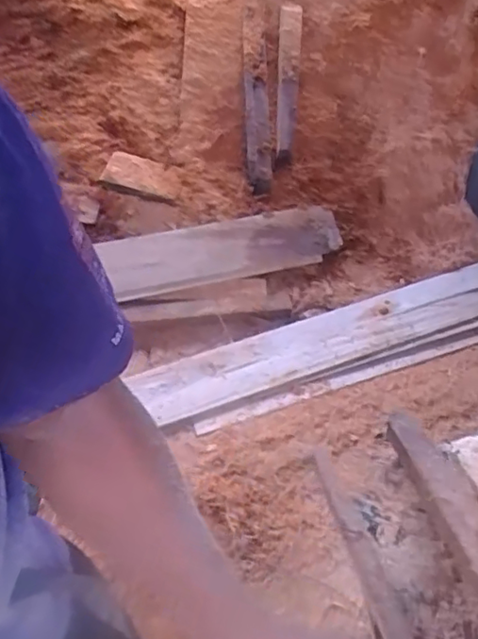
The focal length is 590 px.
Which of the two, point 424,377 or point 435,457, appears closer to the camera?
point 435,457

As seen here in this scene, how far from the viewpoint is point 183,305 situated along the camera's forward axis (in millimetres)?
1652

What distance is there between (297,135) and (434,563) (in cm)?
144.5

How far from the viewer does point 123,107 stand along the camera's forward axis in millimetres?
1974

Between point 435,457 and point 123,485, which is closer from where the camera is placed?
point 123,485

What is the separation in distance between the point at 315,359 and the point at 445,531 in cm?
80.2

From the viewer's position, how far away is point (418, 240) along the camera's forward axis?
1778 mm

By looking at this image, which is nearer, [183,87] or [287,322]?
[287,322]

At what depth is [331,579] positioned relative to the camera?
120.9 centimetres

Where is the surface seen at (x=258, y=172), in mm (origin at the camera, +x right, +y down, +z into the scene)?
(61, -459, 1822)

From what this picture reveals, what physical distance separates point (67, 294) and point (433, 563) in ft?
2.272

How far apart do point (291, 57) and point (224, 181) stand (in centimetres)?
44.3

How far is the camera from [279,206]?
1.812m

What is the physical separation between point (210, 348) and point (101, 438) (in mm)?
1196

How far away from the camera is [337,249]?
175.3cm

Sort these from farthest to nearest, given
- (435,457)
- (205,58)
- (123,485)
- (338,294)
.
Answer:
(205,58) > (338,294) > (435,457) > (123,485)

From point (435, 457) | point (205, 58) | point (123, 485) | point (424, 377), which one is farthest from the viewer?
point (205, 58)

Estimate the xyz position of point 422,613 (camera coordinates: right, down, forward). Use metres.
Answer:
(0.224, 0.356, 0.746)

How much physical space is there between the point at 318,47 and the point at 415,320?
950mm

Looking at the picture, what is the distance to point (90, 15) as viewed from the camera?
1960 millimetres

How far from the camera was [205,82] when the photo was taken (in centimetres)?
189.1

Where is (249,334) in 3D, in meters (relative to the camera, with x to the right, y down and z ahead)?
(0.029, 0.040, 1.640)

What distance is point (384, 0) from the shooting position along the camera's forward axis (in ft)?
6.285
